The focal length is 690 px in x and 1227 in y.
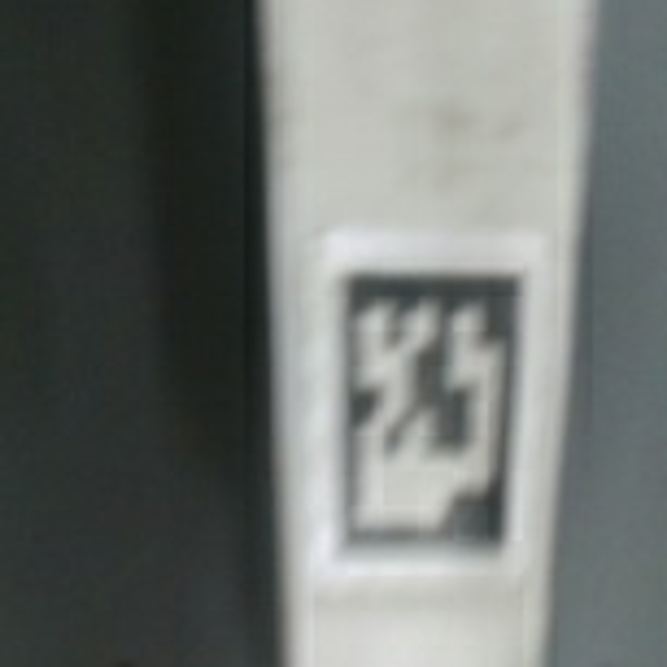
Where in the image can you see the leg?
[416,316]

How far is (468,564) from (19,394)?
0.07 metres

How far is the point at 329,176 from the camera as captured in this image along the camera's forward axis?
7.0cm

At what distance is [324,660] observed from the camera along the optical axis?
0.08 metres

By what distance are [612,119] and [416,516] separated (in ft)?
0.16

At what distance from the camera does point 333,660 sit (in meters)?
0.08

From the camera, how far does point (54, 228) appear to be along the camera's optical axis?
0.09 meters

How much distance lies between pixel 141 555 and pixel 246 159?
39 millimetres

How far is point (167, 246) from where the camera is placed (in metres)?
0.10

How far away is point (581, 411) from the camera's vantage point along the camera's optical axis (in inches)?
4.43

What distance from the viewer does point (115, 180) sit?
0.10 m

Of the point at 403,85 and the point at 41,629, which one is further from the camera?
the point at 41,629

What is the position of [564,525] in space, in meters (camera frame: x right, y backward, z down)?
(0.039, -0.117, 0.018)

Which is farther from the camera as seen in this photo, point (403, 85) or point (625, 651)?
point (625, 651)

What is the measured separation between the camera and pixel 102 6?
8.9 centimetres

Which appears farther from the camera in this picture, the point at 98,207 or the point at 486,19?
the point at 98,207

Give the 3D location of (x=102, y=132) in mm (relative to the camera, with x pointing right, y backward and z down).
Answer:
(-31, -93, -15)

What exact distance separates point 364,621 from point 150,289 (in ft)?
0.14
